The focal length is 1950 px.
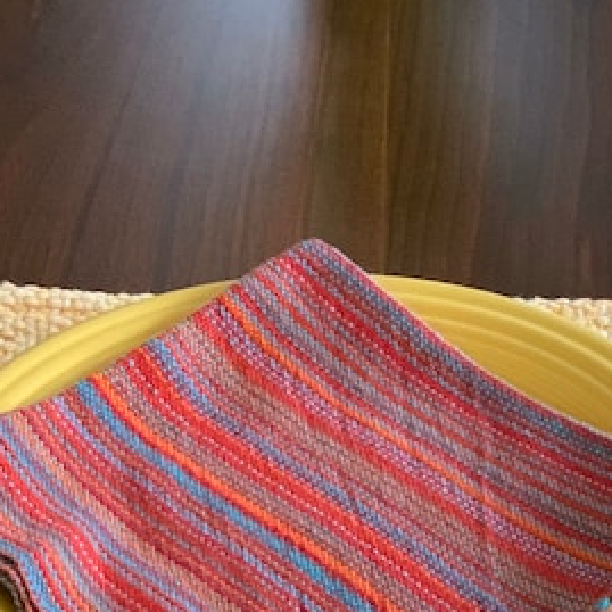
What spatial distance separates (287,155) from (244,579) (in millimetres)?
311

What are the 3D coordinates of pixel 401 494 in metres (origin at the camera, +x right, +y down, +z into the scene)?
(0.03, 0.06, 0.65)

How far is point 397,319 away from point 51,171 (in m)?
0.25

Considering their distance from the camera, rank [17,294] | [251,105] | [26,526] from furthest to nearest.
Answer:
[251,105]
[17,294]
[26,526]

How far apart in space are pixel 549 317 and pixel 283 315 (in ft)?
0.31

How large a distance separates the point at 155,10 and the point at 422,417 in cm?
40

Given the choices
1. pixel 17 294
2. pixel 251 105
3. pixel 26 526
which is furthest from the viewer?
pixel 251 105

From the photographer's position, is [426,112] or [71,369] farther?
[426,112]

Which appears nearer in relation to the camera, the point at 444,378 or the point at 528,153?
the point at 444,378

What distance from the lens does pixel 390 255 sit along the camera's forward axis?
822 millimetres

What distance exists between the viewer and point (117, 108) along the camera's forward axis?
93 cm

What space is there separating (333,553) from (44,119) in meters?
0.36

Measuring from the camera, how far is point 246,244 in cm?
83

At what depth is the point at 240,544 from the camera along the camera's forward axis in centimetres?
63

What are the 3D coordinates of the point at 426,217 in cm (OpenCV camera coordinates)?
(5, -4, 84)

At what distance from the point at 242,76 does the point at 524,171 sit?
0.53 feet

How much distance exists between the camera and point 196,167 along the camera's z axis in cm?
88

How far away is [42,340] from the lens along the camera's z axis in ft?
2.46

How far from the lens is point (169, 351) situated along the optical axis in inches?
26.9

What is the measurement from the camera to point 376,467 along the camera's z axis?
66 centimetres

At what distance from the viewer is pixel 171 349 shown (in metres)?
0.68

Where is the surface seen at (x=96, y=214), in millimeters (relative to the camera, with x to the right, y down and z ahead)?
(-91, -40, 850)
